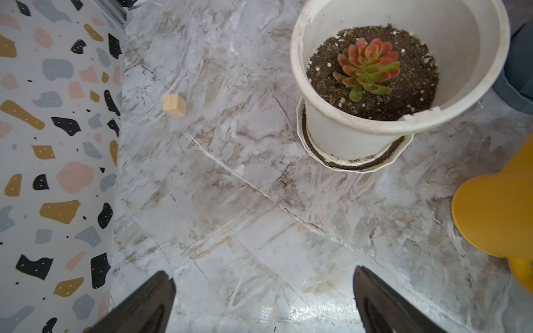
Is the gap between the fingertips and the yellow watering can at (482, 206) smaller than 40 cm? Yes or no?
Yes.

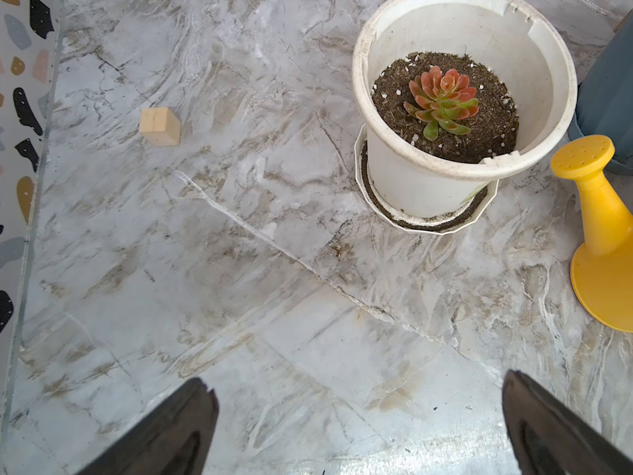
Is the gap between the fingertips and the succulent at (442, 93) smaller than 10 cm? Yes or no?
No.

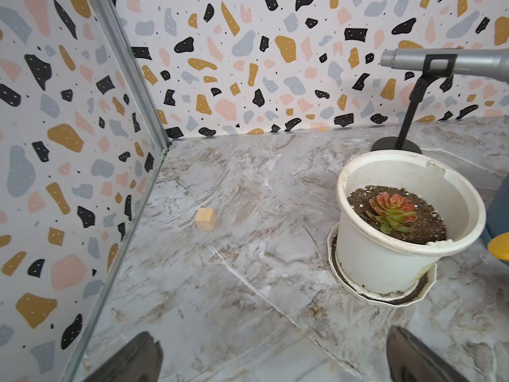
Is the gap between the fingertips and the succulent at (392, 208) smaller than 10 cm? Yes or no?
No.

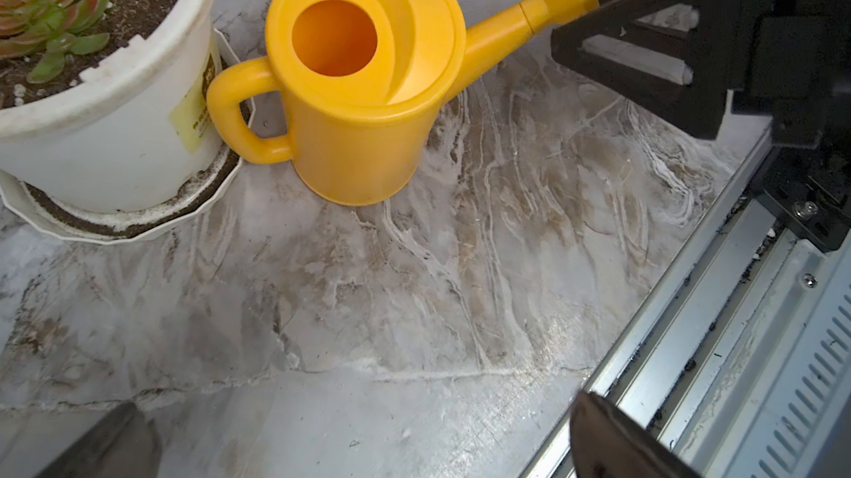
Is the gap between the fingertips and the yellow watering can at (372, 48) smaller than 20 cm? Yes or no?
Yes.

